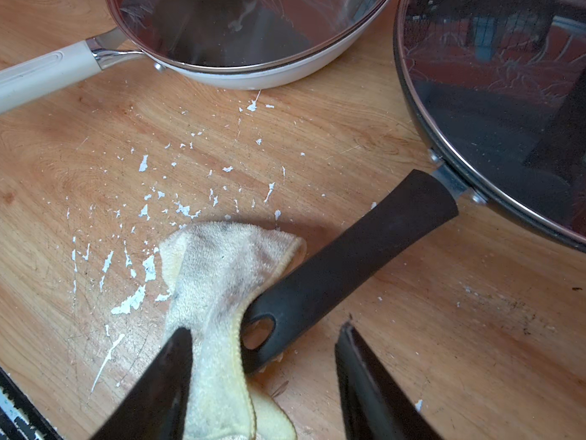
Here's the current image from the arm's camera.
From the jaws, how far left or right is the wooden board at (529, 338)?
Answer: Right by 20.3 cm
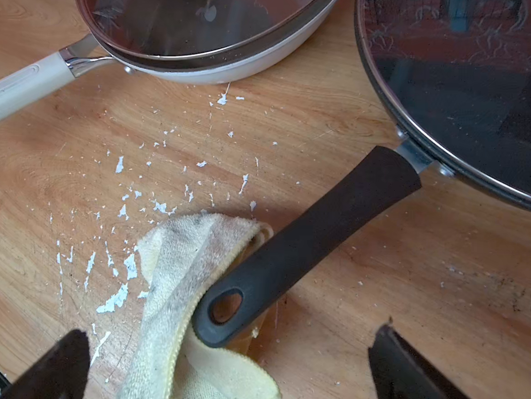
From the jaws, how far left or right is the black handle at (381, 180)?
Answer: Right by 9.3 cm
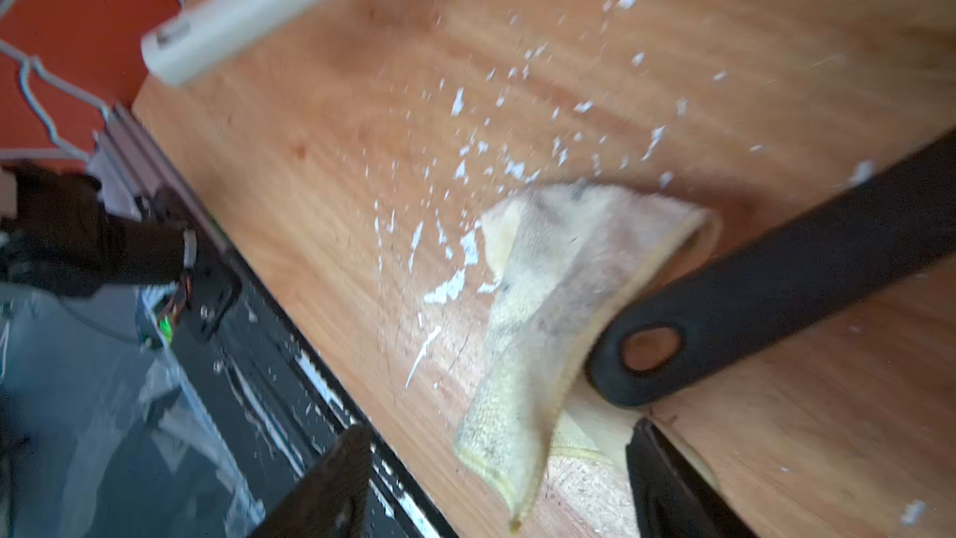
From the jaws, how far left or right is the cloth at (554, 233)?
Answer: Right by 2.9 cm
